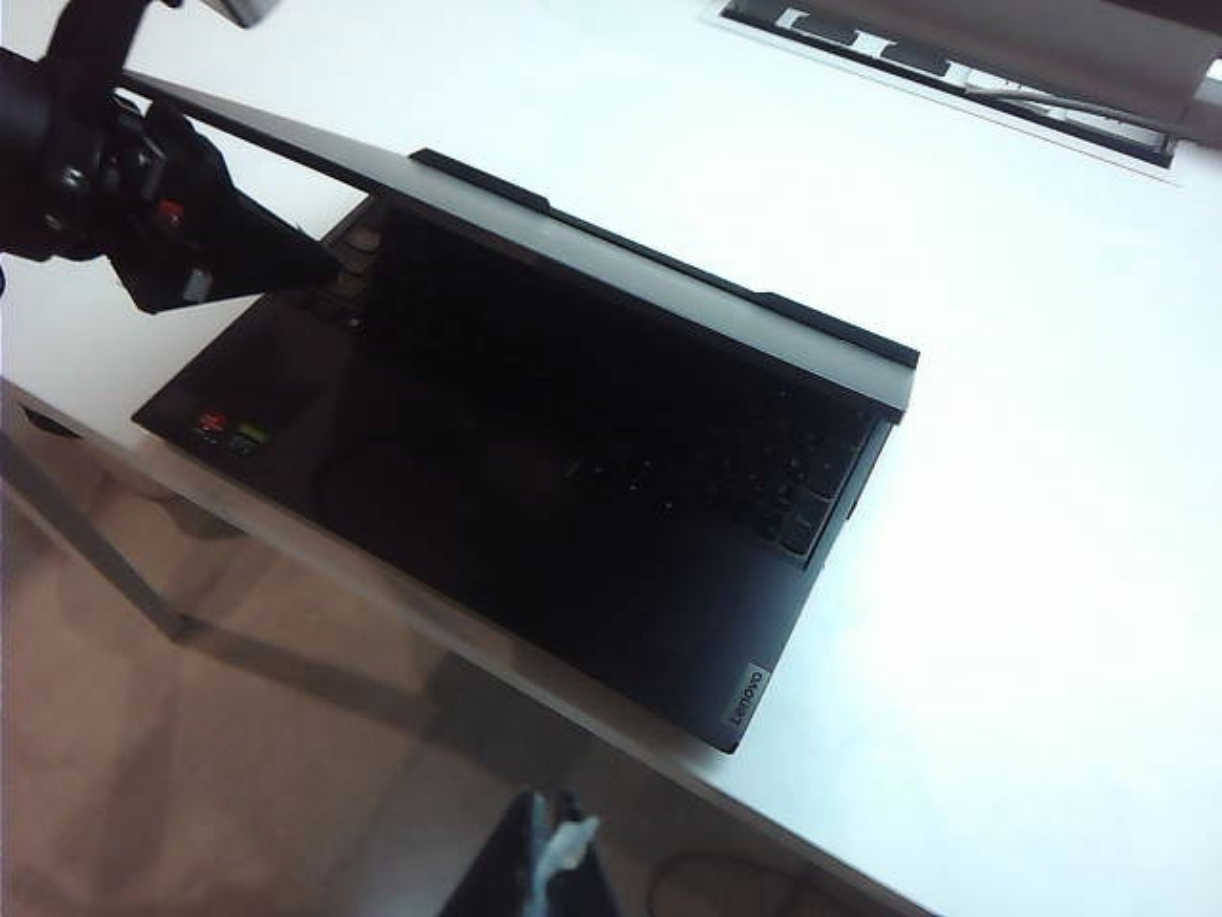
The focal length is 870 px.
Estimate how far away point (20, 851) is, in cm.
103.8
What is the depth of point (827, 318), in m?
0.529
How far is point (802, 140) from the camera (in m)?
0.644
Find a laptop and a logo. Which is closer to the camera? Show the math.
Laptop: at (617, 447), depth ≈ 46.3 cm
Logo: at (753, 682), depth ≈ 39.4 cm
Depths: 39.4 < 46.3
Answer: logo
